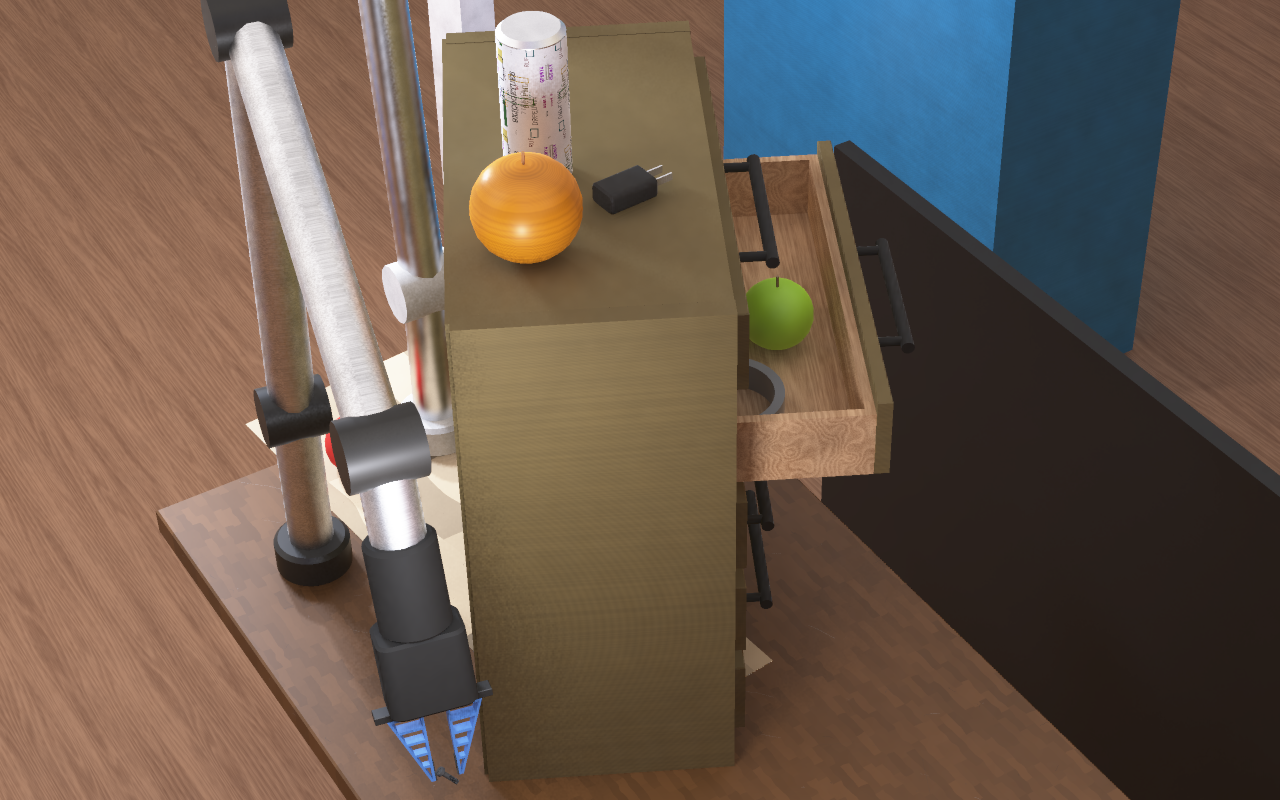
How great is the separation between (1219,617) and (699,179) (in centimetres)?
72.3

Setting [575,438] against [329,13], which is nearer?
[575,438]

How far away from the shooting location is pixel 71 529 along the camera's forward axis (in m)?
3.279

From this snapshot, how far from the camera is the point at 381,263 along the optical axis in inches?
147.53

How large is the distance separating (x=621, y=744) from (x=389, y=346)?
1.662 m

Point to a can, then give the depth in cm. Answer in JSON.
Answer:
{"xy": [534, 85], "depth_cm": 178.8}

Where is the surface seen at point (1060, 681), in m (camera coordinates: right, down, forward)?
(0.442, 0.296, 2.527)

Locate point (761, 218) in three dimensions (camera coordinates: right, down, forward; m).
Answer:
(0.096, -0.144, 1.908)

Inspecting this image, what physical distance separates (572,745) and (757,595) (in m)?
0.223

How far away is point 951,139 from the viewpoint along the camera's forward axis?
3.231m

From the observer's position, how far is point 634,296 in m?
1.747

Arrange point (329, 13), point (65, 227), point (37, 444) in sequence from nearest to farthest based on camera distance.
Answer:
point (37, 444) < point (65, 227) < point (329, 13)

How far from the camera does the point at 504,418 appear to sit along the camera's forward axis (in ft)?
5.817

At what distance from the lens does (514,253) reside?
174.9 cm

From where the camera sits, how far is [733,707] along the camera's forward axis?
1.983 m

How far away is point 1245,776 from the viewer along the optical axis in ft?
7.521

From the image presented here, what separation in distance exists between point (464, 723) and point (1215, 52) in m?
2.791

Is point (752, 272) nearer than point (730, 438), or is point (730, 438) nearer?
point (730, 438)
